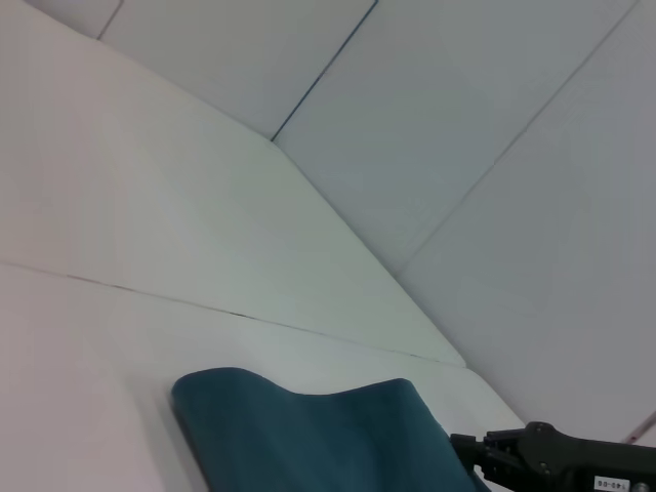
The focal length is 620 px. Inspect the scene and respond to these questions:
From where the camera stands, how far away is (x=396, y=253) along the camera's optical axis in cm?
100.7

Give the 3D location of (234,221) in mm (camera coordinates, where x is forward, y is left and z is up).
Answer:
(676, 95, 31)

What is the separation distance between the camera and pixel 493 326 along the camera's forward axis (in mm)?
885

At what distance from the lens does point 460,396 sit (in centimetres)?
73.0

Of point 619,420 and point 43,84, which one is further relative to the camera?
point 619,420

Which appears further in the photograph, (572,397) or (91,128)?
(572,397)

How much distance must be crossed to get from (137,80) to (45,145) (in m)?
0.386

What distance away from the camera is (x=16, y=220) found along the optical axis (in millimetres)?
394

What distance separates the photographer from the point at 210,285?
510 mm

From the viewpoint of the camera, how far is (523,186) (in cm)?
90.3

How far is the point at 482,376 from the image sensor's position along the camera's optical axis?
0.875 meters

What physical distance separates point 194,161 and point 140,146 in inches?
3.85

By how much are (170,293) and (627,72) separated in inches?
27.86

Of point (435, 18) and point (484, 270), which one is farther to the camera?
point (435, 18)

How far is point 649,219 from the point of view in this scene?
0.794 metres

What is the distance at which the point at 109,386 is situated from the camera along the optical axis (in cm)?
32.8

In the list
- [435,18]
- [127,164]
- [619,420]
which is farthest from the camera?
[435,18]

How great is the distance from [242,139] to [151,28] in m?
0.215

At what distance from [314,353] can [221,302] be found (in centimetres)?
9.7

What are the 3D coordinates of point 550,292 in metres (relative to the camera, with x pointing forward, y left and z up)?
(0.847, -0.309, -0.057)

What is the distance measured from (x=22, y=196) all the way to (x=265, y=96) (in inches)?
29.57

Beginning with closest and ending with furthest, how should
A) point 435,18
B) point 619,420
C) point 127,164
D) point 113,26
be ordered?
point 127,164 → point 619,420 → point 113,26 → point 435,18

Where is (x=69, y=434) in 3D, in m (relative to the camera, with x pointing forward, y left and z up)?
(0.284, 0.114, -0.083)
